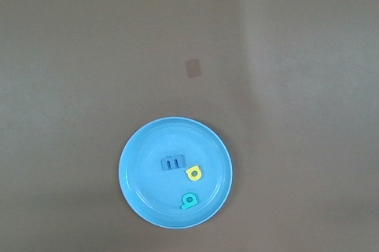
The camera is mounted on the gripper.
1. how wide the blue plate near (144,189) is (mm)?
200 mm
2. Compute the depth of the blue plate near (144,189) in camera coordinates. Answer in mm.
552 mm
